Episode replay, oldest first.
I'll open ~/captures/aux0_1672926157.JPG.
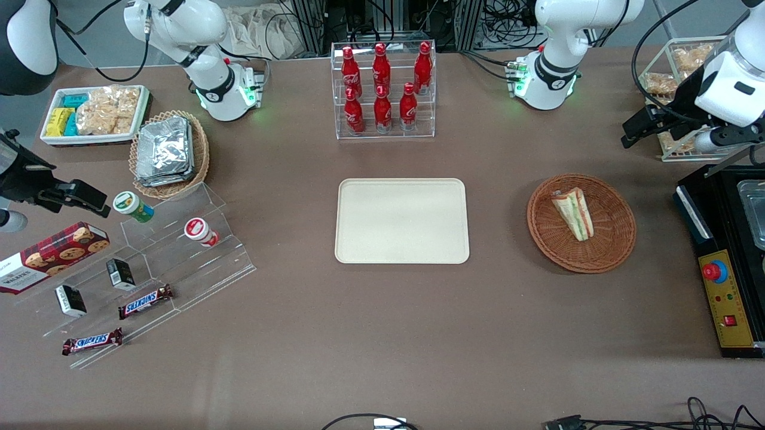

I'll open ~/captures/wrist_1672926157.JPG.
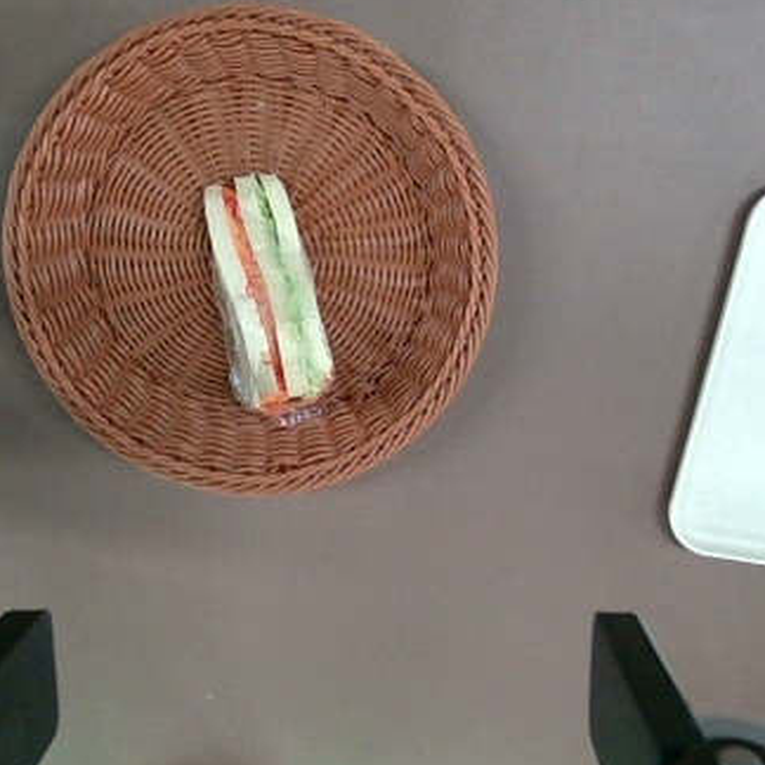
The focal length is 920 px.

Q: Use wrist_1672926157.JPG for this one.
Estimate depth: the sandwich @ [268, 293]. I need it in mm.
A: 513 millimeters
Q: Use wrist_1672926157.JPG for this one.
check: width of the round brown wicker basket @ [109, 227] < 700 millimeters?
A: yes
